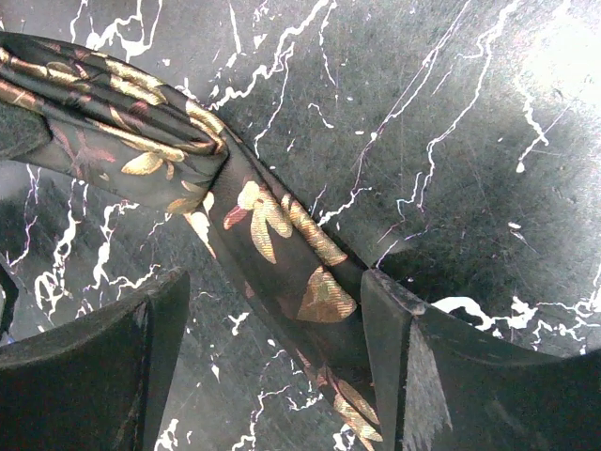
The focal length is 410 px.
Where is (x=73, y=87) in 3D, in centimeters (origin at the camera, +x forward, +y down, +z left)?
(13.7, -4.7, 7.7)

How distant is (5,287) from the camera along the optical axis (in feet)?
0.999

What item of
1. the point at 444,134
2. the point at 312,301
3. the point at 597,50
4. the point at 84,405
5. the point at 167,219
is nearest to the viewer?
the point at 84,405

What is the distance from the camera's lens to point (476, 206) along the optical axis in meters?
0.131

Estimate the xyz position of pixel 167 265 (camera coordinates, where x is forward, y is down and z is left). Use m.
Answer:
(0.211, 0.021, 0.069)

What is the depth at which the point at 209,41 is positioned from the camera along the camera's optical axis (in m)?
0.172

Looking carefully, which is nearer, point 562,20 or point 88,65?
point 562,20

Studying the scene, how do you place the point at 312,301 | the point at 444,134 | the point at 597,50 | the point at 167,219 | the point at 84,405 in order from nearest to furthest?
the point at 84,405, the point at 597,50, the point at 444,134, the point at 312,301, the point at 167,219

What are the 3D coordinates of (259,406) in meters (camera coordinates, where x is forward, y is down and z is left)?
(0.195, 0.088, 0.020)

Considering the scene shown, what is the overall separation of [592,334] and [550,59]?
81mm

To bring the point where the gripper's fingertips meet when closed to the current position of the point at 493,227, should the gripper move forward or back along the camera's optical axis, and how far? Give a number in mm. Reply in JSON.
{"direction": "back", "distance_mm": 19}

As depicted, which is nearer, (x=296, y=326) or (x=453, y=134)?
(x=453, y=134)

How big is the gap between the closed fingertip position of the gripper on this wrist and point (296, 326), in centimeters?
2.6

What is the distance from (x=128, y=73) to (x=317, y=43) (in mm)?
72

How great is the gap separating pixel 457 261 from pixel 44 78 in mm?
150

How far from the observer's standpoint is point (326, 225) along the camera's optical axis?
0.160m

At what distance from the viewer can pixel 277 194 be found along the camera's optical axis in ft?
0.534

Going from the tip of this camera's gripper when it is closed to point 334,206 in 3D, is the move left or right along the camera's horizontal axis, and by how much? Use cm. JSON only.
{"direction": "right", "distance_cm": 2.3}

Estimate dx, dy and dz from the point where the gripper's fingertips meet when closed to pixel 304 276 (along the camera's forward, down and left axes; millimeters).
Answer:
(8, 1, -12)

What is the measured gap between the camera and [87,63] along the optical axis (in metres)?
0.147

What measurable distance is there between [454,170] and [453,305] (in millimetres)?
46

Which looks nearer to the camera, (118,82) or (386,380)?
(386,380)

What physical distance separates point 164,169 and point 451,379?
0.123 metres

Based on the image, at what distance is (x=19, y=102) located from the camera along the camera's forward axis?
12.9 centimetres

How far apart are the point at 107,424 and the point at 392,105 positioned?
0.122m

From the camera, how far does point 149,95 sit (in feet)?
0.501

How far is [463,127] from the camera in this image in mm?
129
